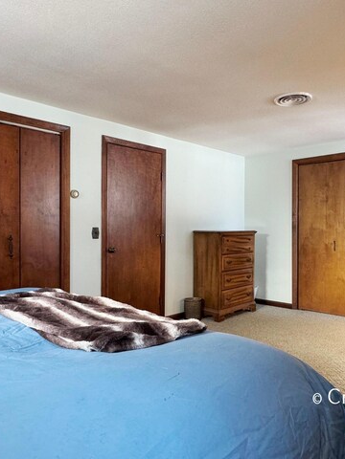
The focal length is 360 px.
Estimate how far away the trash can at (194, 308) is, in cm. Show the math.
Edge pixels: (193, 297), (193, 318)
True span ~ 27.0 cm
Span in pixels = 318 - 297 = 21 px
Distance = focal length * true span / span in pixels = 360 * 27.0 / 21 = 462.9 cm
